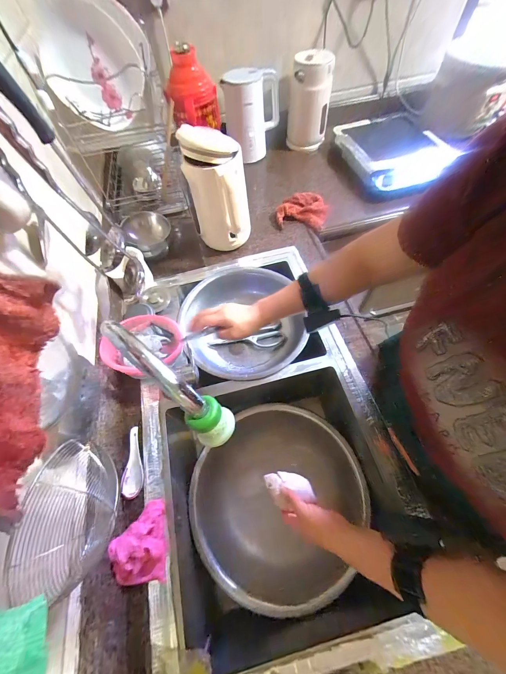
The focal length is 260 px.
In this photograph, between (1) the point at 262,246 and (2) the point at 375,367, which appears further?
(1) the point at 262,246

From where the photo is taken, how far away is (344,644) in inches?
15.31

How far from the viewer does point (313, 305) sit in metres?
0.476

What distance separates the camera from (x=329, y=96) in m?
0.939

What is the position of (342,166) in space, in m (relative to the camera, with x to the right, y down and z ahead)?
(0.326, -0.619, 0.931)

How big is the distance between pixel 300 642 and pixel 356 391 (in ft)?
1.397

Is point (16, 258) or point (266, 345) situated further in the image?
point (266, 345)

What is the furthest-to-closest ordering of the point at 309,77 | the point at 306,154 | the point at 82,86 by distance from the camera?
the point at 306,154 > the point at 309,77 > the point at 82,86

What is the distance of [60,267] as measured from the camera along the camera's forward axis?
484 millimetres

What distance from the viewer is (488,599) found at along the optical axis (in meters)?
0.272

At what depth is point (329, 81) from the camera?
924 millimetres

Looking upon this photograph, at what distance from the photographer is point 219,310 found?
518 mm

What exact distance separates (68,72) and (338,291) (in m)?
0.896

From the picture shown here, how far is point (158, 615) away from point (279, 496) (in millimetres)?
265

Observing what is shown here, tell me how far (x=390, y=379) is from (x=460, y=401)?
339 mm

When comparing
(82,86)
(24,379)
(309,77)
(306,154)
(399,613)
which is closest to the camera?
(24,379)

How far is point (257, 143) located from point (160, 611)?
4.439 ft

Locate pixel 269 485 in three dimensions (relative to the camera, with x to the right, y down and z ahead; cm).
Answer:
(3.2, 29.4, 50.8)

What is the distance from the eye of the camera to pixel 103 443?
47.5 cm

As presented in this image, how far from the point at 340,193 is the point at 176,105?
0.575 m

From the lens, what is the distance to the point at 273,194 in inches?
36.83

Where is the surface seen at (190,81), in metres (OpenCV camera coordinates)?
(-0.152, -0.623, 0.626)

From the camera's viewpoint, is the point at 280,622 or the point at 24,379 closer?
the point at 24,379
